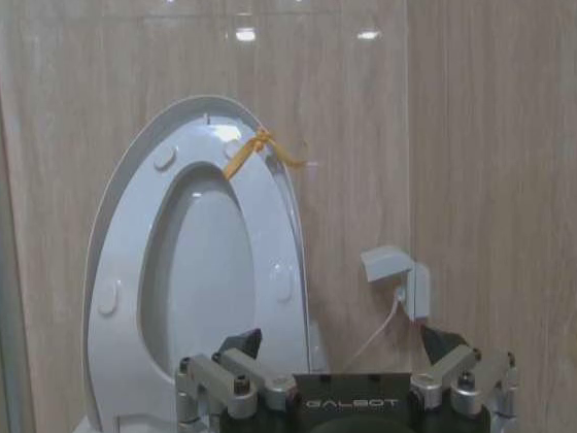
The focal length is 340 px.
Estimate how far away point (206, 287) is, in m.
0.627
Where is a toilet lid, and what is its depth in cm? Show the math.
Pixel: (195, 262)
Opposite edges: (86, 273), (302, 259)
Span in the image = sqrt((302 - 86)^2 + (273 - 259)^2) = 216 px
Actual span: about 35.9 cm
Depth = focal length * actual span / span in the image = 340 * 35.9 / 216 = 56.5 cm
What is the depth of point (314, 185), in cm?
92.5
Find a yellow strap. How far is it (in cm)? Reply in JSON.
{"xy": [263, 138], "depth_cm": 60.4}
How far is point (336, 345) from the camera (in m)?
0.954
